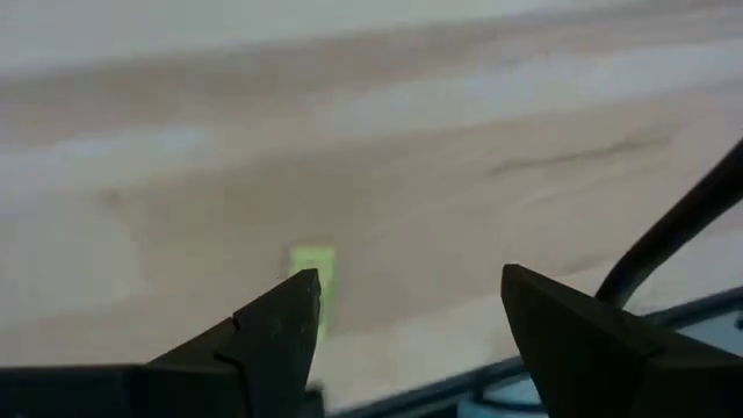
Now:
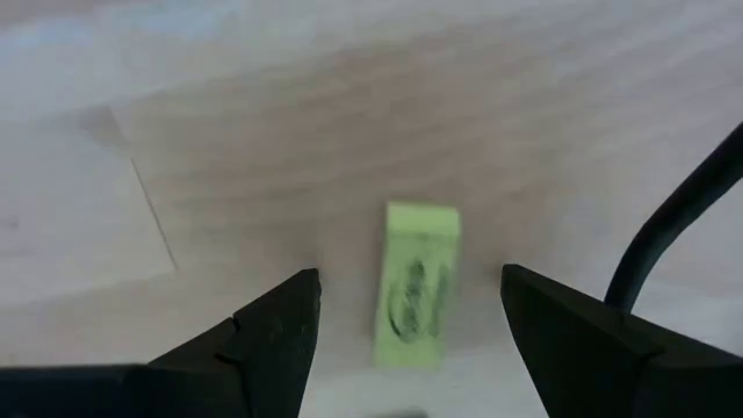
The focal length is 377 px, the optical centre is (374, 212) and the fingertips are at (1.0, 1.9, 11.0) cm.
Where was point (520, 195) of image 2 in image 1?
[367, 239]
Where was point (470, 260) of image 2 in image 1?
[343, 278]
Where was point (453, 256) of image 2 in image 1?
[331, 276]
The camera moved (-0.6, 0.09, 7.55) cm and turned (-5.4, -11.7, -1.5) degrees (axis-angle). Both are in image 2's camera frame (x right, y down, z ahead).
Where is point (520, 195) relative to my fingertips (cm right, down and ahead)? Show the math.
Match in image 1: (367, 239)
Lens distortion: small
Corrected for the turn = (367, 239) rotated by (5.4, 11.7, 1.5) degrees = (445, 204)
Shift in x = 445 − 520 = -75 px
Pixels from centre = 445 − 374 = 71 px
Depth = (focal length × move right − pixels from centre × move ahead) / shift = (377 × (-0.6) − 71 × 7.55) / (-75) = (-226.2 − 536.05) / (-75) = -762.25 / (-75) = 10.2 cm
Right of the camera = (x − centre x) × depth / focal length = (520 − 374) × 10.2 / 377 = 4.0 cm
Down from the camera = (y − centre y) × depth / focal length = (195 − 212) × 10.2 / 377 = -0.5 cm
Offset = (right, down, depth) − fingertips = (4.0, -0.5, 10.2) − (1.0, 1.9, 11.0) = (3.0, -2.4, -0.8) cm
Between the fingers? no
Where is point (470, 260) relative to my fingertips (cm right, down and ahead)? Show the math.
Match in image 1: (343, 278)
Lens distortion: small
Corrected for the turn = (343, 278) rotated by (5.4, 11.7, 1.5) degrees = (419, 242)
Shift in x = 419 − 470 = -51 px
Pixels from centre = 419 − 374 = 45 px
Depth = (focal length × move right − pixels from centre × move ahead) / shift = (377 × (-0.6) − 45 × 7.55) / (-51) = (-226.2 − 339.75) / (-51) = -565.95 / (-51) = 11.1 cm
Right of the camera = (x − centre x) × depth / focal length = (470 − 374) × 11.1 / 377 = 2.8 cm
Down from the camera = (y − centre y) × depth / focal length = (260 − 212) × 11.1 / 377 = 1.4 cm
Offset = (right, down, depth) − fingertips = (2.8, 1.4, 11.1) − (1.0, 1.9, 11.0) = (1.8, -0.5, 0.1) cm
Between the fingers? yes
